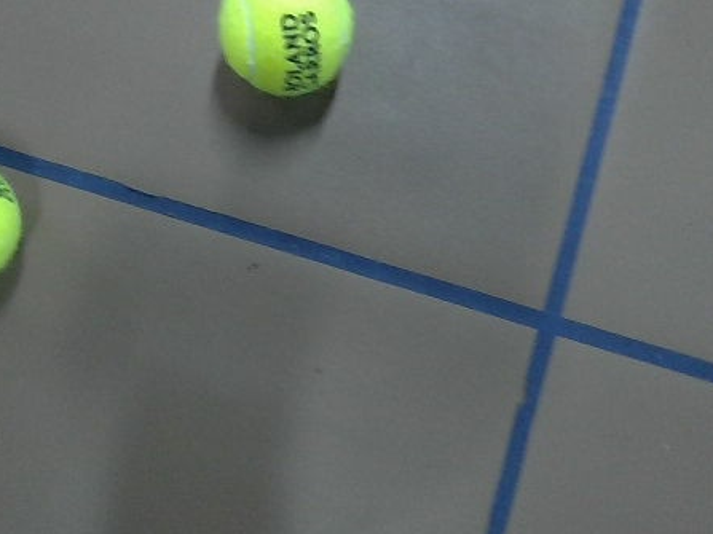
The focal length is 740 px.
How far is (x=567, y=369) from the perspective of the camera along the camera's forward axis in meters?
0.40

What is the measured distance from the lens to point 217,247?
396 mm

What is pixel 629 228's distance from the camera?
0.41m

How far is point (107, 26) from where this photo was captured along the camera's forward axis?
15.80 inches

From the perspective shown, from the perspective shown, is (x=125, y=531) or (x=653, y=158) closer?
(x=125, y=531)

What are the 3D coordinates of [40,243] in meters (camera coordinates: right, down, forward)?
(-0.173, -0.013, 0.392)

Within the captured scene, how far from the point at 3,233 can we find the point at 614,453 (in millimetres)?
330

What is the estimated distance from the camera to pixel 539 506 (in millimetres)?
396

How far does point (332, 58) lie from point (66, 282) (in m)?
0.19

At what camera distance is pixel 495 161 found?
0.41m

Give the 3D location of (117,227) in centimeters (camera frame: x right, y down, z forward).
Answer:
(-13.1, -2.2, 39.5)

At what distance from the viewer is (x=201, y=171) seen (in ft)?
1.31

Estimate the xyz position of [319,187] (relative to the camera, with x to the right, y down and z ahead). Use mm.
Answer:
(-20, -44, 401)

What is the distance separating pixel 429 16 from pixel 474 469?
246mm

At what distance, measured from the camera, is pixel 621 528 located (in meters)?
0.40

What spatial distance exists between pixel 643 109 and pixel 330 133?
171 mm

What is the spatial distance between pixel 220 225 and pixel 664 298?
23.9 cm

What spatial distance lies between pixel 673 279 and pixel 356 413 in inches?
7.19

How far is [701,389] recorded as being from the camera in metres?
0.40

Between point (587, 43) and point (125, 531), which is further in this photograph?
point (587, 43)
